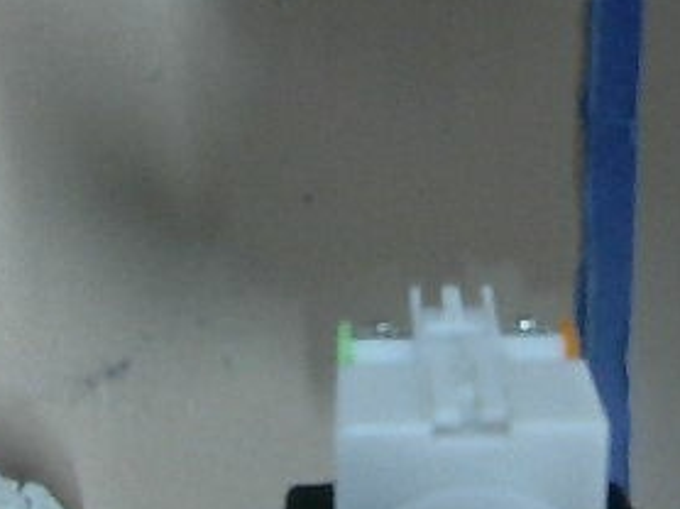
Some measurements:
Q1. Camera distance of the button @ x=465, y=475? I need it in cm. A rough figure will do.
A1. 13 cm.

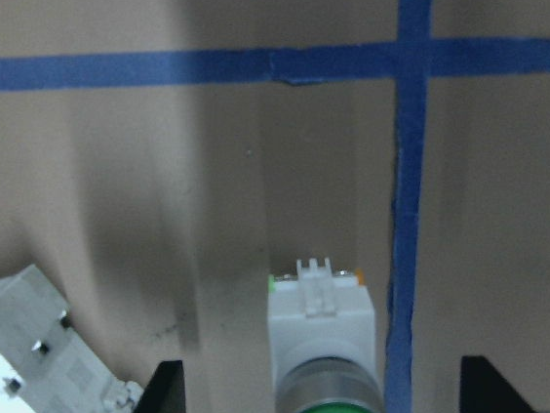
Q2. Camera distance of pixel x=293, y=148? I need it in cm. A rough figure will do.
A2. 14 cm.

